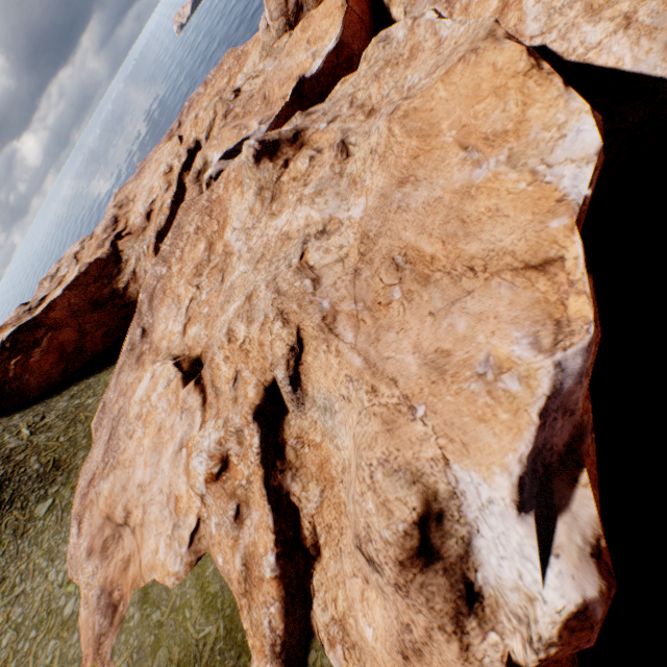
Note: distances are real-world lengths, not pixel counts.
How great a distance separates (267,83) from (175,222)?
73.4 ft

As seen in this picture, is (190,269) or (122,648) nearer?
(122,648)

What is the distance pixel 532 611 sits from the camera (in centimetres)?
818

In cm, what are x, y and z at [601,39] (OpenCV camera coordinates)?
(1632, -1790, 2028)

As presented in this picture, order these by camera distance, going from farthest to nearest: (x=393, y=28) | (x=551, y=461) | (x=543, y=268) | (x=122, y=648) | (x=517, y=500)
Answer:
(x=393, y=28) → (x=122, y=648) → (x=543, y=268) → (x=551, y=461) → (x=517, y=500)

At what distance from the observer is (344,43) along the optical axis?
3391cm

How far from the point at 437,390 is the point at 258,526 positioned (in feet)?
33.9

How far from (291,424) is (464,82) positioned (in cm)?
1843

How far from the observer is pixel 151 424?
2289 centimetres

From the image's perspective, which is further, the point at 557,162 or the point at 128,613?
the point at 128,613

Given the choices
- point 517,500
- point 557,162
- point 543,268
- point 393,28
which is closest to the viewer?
point 517,500

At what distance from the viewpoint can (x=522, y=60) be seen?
14203mm

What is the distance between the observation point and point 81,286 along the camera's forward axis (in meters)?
40.7

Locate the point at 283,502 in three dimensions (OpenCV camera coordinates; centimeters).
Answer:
(-224, 765, 1507)

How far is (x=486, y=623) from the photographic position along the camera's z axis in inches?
369

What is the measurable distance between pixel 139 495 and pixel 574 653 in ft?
74.1

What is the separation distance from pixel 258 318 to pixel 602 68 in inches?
994

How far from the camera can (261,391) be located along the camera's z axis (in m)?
16.8

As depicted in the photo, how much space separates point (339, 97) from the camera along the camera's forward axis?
29.6 metres

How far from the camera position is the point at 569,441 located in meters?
9.99

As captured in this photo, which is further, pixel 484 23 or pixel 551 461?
pixel 484 23

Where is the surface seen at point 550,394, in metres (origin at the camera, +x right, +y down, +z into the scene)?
(6.41, 1.80, 9.84)

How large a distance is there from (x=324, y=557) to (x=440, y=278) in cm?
1297
